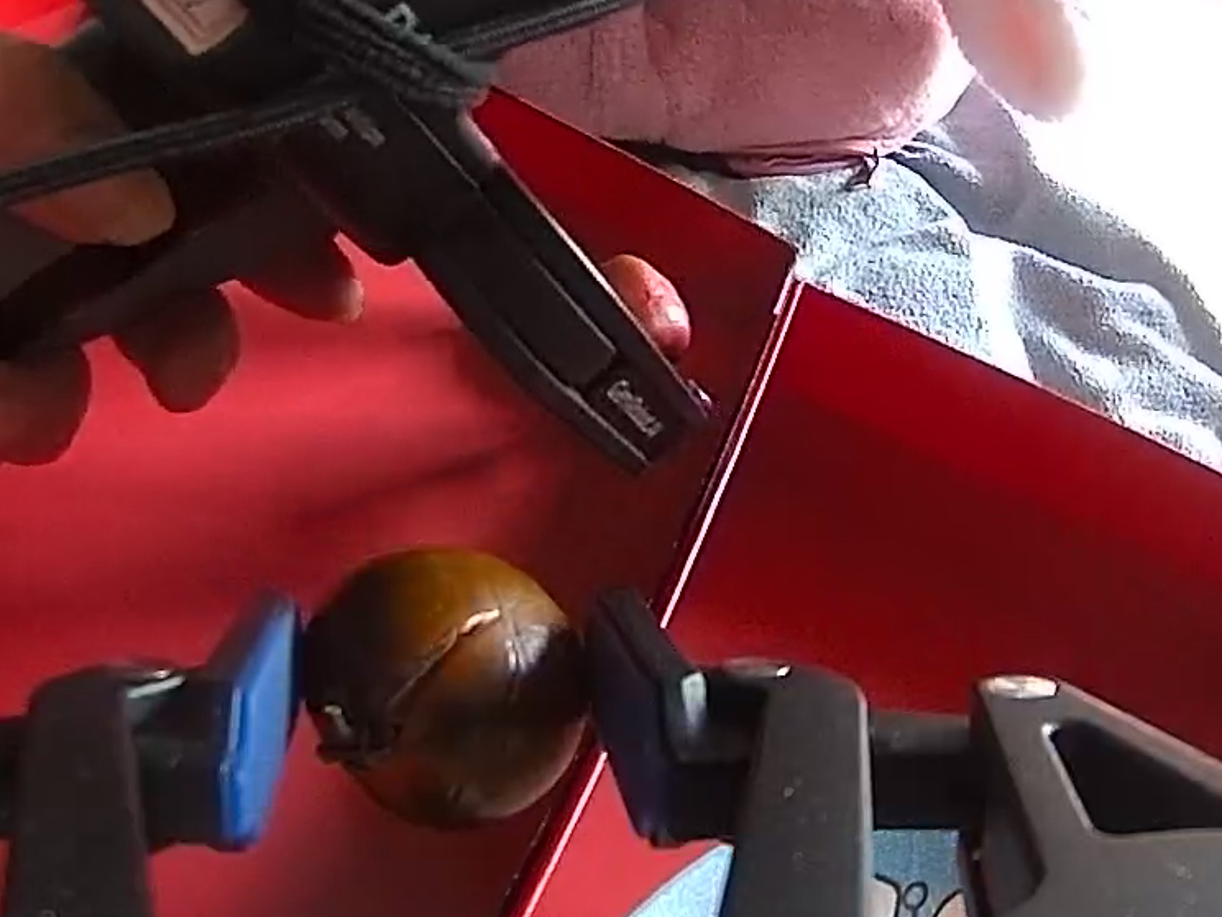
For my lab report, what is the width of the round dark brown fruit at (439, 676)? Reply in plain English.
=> Somewhere near 3.4 cm.
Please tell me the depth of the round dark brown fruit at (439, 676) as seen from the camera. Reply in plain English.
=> Maybe 13.0 cm.
